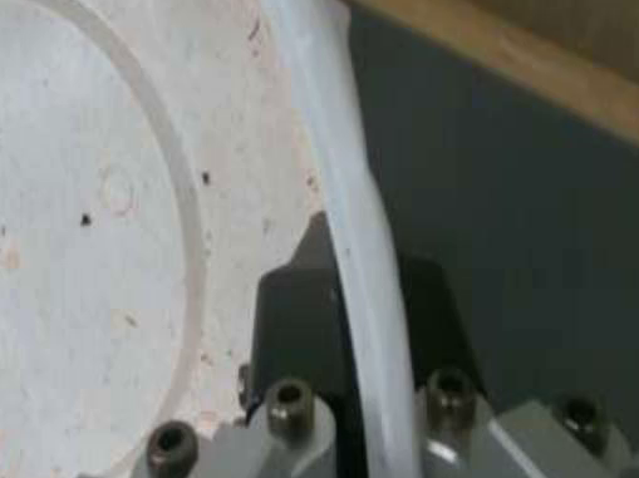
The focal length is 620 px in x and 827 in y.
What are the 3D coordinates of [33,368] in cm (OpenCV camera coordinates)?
(-8.2, 2.8, 17.5)

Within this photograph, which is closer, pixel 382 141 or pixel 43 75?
pixel 43 75

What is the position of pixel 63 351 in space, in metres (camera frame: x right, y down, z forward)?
(-0.073, 0.024, 0.173)

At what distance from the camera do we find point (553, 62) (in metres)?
0.25

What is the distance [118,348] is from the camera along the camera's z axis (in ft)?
0.56

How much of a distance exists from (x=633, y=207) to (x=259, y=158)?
164 millimetres

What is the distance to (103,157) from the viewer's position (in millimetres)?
163

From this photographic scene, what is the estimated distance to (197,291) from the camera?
0.538 feet

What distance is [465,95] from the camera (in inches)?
10.05

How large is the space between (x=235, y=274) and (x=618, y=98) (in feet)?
0.57

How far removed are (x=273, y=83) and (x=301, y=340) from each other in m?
0.06

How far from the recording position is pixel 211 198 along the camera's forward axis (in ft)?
0.52

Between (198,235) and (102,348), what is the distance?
38 mm

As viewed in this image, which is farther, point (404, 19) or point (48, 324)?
point (404, 19)

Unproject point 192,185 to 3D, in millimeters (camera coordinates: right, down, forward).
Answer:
(-33, -11, 160)

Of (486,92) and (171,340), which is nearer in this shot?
(171,340)

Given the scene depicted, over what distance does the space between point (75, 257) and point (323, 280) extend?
8.5 centimetres

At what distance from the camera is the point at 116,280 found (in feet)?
0.55

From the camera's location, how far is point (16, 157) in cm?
16.7

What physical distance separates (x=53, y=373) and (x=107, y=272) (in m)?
0.03

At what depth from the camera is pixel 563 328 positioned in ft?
0.89
